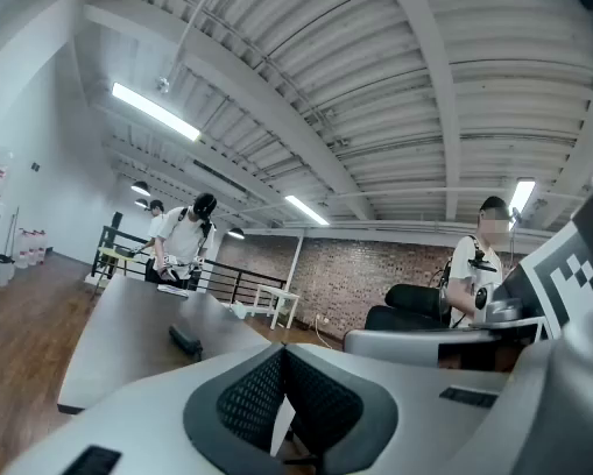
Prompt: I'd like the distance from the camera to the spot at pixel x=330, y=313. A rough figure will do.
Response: Approximately 3.9 m.

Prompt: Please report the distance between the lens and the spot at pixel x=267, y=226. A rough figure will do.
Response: Approximately 6.2 m.

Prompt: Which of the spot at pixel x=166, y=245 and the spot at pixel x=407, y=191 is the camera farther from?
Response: The spot at pixel x=407, y=191.

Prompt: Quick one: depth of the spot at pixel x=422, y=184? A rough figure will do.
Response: Approximately 2.5 m.

